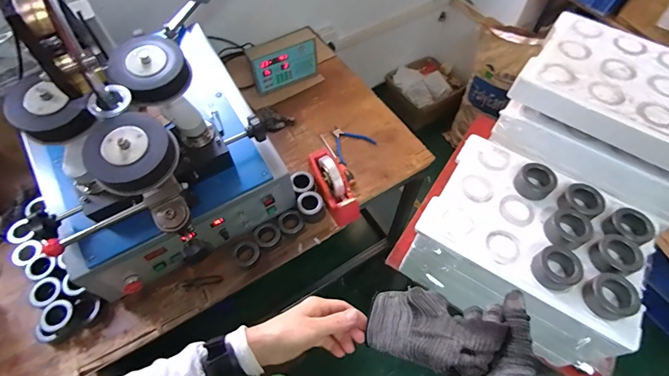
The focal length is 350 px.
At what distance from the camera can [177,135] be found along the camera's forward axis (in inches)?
30.52

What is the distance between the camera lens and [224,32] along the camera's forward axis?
123.5cm

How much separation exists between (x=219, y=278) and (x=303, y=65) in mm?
730

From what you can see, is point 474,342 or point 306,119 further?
point 306,119

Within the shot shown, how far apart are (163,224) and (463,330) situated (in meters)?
0.534

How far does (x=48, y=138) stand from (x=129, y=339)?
0.482 meters

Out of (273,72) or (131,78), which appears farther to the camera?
(273,72)

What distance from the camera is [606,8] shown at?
3.999 feet

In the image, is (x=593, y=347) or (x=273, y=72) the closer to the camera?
(x=593, y=347)

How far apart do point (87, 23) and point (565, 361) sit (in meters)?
1.172

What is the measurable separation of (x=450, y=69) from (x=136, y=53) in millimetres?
1685

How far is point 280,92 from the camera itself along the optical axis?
119.3 cm

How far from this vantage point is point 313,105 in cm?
117.4

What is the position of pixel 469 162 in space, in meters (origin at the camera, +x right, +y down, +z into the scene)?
(0.285, -0.055, 0.736)

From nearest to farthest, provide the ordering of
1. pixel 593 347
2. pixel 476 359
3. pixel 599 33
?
pixel 476 359 → pixel 593 347 → pixel 599 33

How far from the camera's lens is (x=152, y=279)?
82.4cm

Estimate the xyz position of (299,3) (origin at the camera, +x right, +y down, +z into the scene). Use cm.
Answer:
(-13.6, -71.7, 136.0)

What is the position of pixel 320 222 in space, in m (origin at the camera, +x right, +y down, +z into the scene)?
(-0.039, 0.095, 0.950)

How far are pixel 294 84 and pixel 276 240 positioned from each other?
0.577 m

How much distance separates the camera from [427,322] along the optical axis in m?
0.371

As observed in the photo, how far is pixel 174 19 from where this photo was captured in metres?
0.936

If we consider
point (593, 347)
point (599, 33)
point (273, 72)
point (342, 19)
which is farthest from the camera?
point (342, 19)

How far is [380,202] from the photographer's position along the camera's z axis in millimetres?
1576
